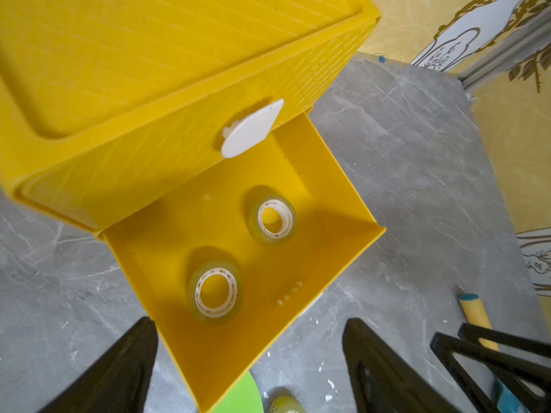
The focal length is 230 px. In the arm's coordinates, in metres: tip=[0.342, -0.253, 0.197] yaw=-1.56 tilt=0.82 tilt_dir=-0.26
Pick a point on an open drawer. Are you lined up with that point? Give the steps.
Open drawer: pixel (216, 293)
Where the gripper would land, going straight down: (212, 305)
Error right in the image ~ 0.005 m
Error up in the image ~ 0.009 m
Image right, in the arm's axes = (cos(yaw), sin(yaw)) = (cos(-1.56), sin(-1.56)) = (0.011, -1.000)
Image up, in the arm's axes = (-sin(yaw), cos(yaw)) = (1.000, 0.011)
Move = error right * image right + error up * image up = 0.005 * (0.011, -1.000) + 0.009 * (1.000, 0.011) = (0.009, -0.005) m
New position = tip + move = (0.342, -0.253) + (0.009, -0.005) = (0.351, -0.258) m
Length of the move = sqrt(0.009**2 + (-0.005)**2) = 0.010 m
Lined up (within 0.02 m)? 0.010 < 0.02, so yes
